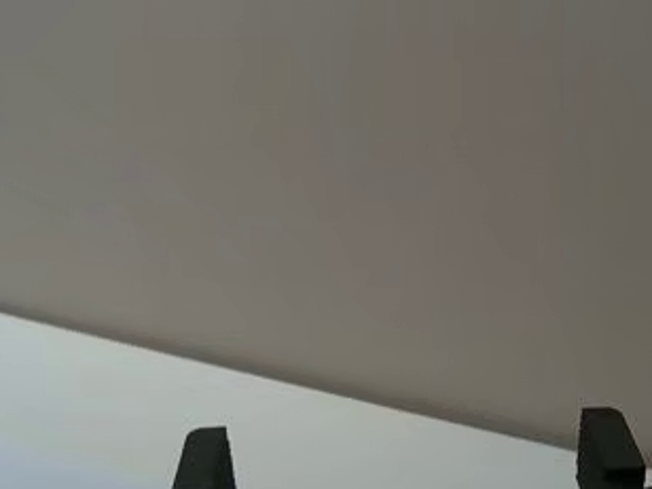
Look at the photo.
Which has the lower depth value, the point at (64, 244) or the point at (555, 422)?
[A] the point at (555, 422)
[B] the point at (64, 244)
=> A
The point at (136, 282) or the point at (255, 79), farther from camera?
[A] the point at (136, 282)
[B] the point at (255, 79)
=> A
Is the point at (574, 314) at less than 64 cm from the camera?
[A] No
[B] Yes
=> B
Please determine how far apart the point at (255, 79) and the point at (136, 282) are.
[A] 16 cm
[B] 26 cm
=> A
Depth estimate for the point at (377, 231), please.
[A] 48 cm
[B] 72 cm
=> A
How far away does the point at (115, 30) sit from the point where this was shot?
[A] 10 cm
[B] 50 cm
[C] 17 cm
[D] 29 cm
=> B
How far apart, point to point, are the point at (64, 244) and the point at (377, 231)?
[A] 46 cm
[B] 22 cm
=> B
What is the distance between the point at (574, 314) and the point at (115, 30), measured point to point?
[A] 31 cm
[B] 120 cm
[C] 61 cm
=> A
